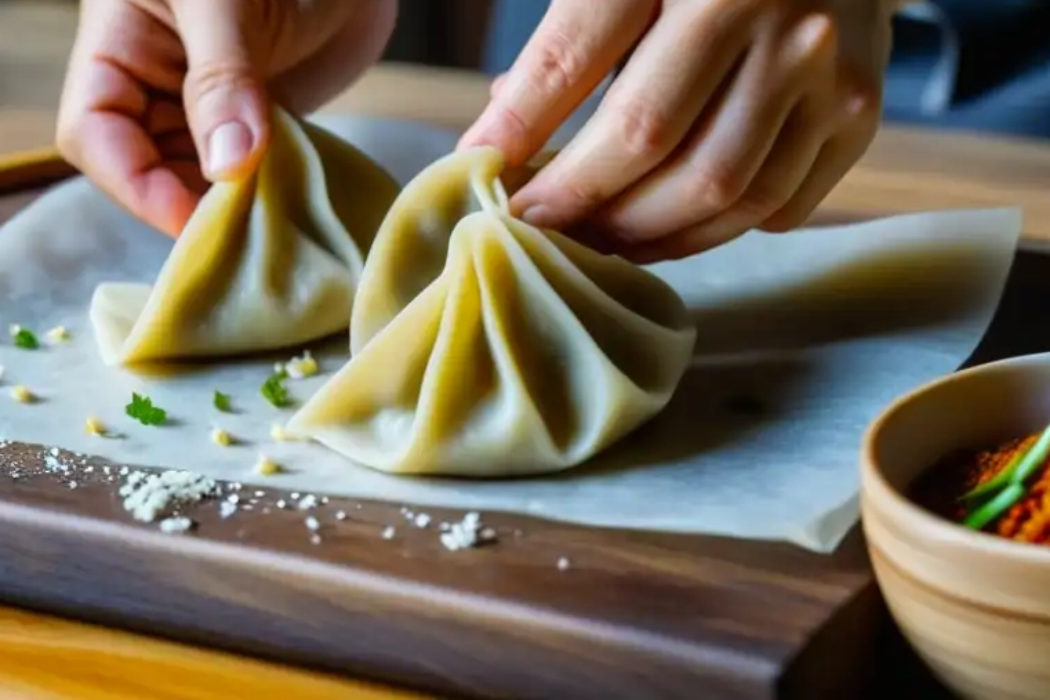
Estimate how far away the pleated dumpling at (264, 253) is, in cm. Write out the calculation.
Edge pixels: (340, 137), (114, 363)
Actual size ≈ 7.8 cm
Size in pixels = √((340 - 114)² + (363 - 137)²) = 320 px
Focal length ≈ 2590 px
Depth = focal length × actual size / size in pixels = 2590 × 7.8 / 320 = 63.1 cm
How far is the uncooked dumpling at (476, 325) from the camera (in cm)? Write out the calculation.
Edge pixels: (494, 148), (348, 459)
Actual size ≈ 7.7 cm
Size in pixels = √((494 - 348)² + (459 - 148)²) = 344 px
Depth = focal length × actual size / size in pixels = 2590 × 7.7 / 344 = 58.0 cm
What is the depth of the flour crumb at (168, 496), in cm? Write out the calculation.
Edge pixels: (119, 494), (218, 488)
Actual size ≈ 2.1 cm
Size in pixels = √((218 - 119)² + (494 - 488)²) = 99 px
Depth = focal length × actual size / size in pixels = 2590 × 2.1 / 99 = 54.9 cm
